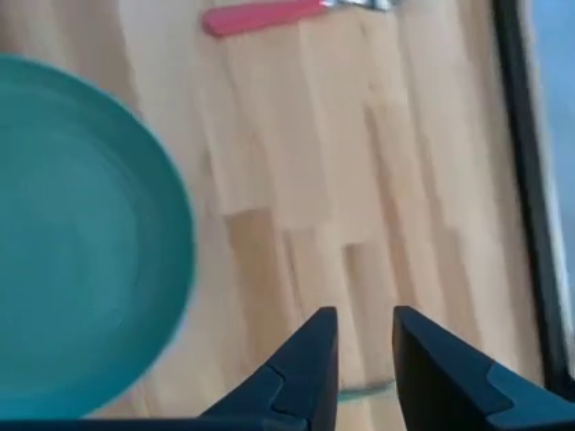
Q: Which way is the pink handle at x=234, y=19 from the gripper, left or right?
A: left
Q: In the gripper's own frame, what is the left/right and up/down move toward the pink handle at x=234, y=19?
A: left: 8.4 cm, up: 10.3 cm
